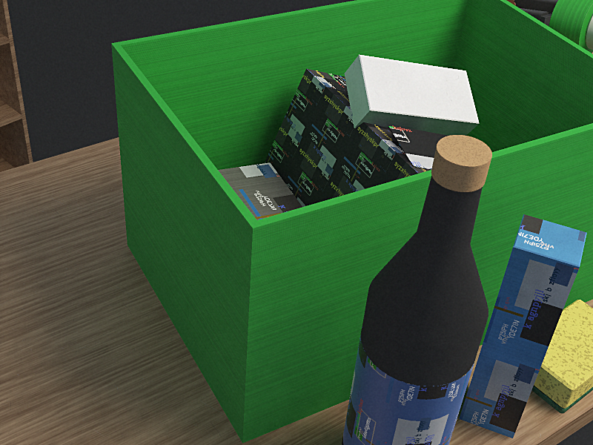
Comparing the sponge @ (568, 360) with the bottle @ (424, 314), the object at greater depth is the sponge.
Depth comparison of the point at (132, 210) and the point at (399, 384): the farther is the point at (132, 210).
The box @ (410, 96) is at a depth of 70.6 cm.
